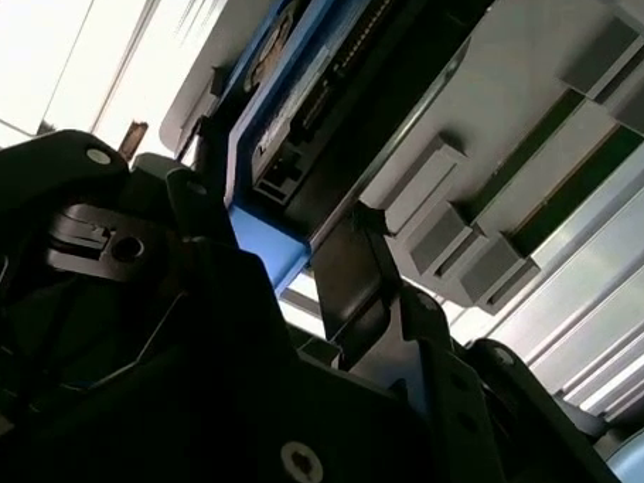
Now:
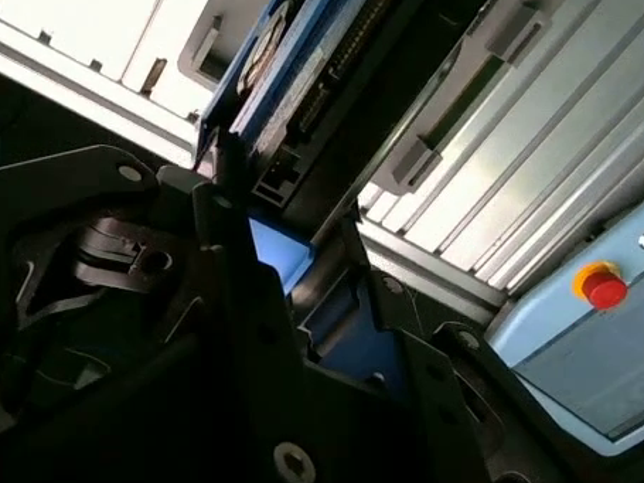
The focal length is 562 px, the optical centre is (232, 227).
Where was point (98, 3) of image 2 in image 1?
[43, 50]
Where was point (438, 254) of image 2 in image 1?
hidden
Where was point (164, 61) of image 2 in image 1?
[144, 127]
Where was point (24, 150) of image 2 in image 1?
hidden
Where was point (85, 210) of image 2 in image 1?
on the gripper
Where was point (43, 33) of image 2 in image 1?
out of view
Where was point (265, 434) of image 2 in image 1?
on the gripper
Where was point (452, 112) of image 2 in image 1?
[555, 203]
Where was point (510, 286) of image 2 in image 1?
[608, 411]
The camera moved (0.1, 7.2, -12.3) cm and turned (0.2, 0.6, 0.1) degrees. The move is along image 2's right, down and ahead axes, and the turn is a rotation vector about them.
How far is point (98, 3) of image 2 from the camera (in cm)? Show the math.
Match in image 1: (43, 50)
Lens distortion: small
With the camera's turn undone = (43, 50) rotated by (-0.2, -0.6, -0.1) degrees = (36, 52)
Parallax in x = 36 - 98 = -62 px
Pixels from centre = 36 - 232 = -196 px
Depth = (focal length · move right - pixels from centre · move ahead) / parallax = (562 · 0.1 - (-196) · (-12.3)) / (-62) = (56.2 - 2410.8) / (-62) = -2354.6 / (-62) = 38.0 cm
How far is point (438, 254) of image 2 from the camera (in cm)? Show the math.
Match in image 1: hidden, so can't triangulate
Depth ≈ 48.5 cm
